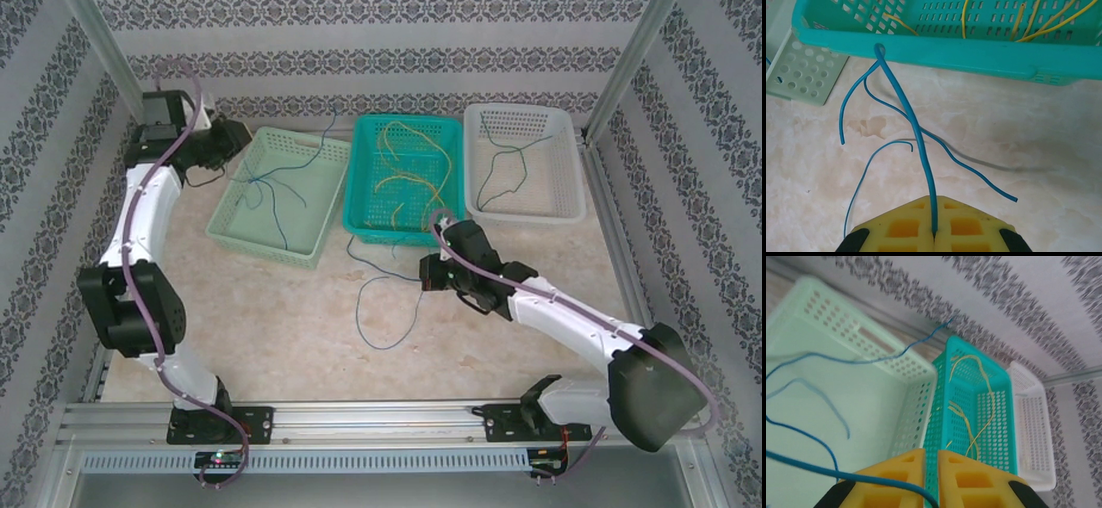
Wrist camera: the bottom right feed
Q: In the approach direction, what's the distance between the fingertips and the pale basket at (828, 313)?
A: 24.8 cm
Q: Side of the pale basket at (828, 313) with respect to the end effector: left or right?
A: left
